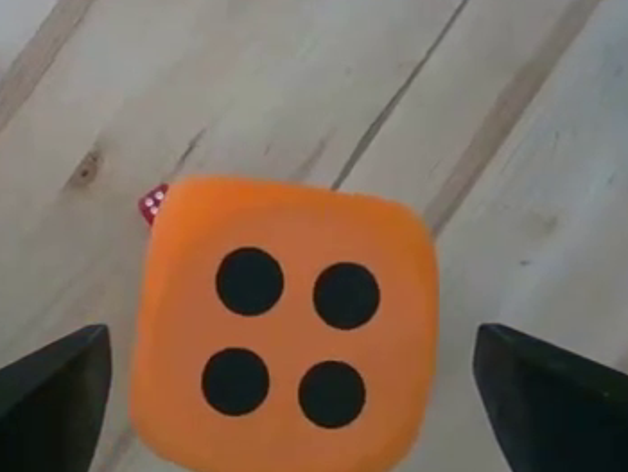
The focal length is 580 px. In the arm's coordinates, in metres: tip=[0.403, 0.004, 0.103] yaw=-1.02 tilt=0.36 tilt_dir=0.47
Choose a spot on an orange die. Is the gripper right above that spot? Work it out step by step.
Orange die: pixel (282, 329)
Going straight down, the gripper lands at: (279, 320)
Gap right in the image: about 0.001 m
Gap up in the image: about -0.002 m
Image right, in the arm's axes = (cos(yaw), sin(yaw)) = (cos(-1.02), sin(-1.02)) = (0.523, -0.852)
Image up, in the arm's axes = (-sin(yaw), cos(yaw)) = (0.852, 0.523)
Move = gap right * image right + gap up * image up = 0.001 * (0.523, -0.852) + (-0.002) * (0.852, 0.523) = (-0.001, -0.002) m
New position = tip + move = (0.403, 0.004) + (-0.001, -0.002) = (0.402, 0.002) m
Length of the move = sqrt((-0.001)^2 + (-0.002)^2) = 0.002 m
Lined up (within 0.02 m)? 0.002 < 0.02, so yes
